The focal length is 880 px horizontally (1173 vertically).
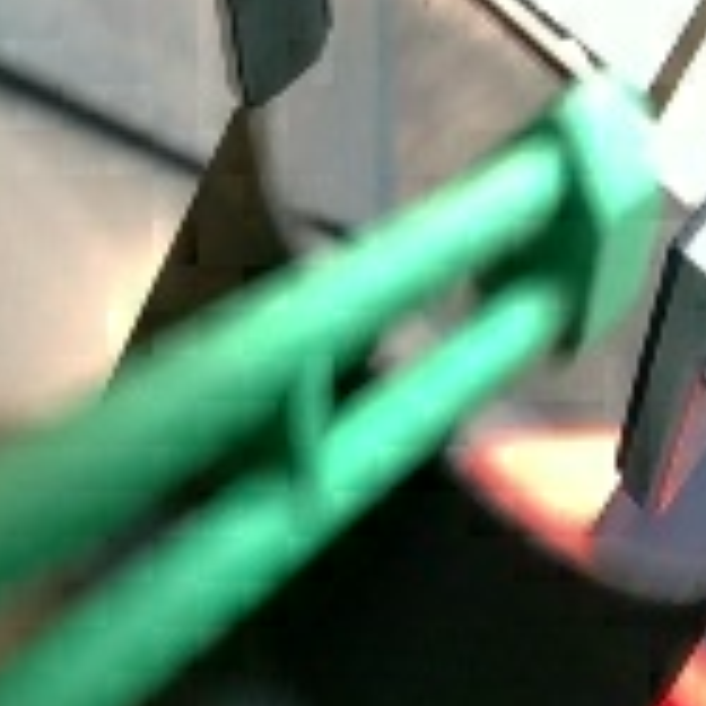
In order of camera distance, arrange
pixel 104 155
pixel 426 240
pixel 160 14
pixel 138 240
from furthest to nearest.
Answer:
1. pixel 160 14
2. pixel 104 155
3. pixel 138 240
4. pixel 426 240

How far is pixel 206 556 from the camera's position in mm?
122

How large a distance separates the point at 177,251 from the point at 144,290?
108 mm

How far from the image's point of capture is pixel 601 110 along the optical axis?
0.175 metres

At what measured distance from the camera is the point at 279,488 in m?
0.132

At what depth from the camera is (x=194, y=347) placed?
120 millimetres

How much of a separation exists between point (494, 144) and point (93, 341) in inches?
17.06

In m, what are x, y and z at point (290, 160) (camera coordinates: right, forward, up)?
(-0.036, 0.522, 0.084)

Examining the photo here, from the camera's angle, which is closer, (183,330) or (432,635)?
(432,635)

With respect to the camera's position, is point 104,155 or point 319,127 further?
point 319,127

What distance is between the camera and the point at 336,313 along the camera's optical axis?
13.2cm

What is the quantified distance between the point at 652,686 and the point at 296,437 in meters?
0.066

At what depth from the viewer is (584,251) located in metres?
0.170

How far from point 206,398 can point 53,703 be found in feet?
0.109

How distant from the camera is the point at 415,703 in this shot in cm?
15.9

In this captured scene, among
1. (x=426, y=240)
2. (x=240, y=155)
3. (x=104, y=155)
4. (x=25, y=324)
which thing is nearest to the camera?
(x=426, y=240)

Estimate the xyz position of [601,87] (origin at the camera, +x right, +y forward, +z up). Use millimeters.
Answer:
(51, 178, 40)

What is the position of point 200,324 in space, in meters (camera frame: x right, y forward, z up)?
(-0.032, 0.188, 0.004)

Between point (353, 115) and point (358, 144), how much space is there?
15mm

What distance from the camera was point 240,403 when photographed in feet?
0.391

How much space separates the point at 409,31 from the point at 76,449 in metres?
0.601

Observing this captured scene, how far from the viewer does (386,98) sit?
65.5 centimetres
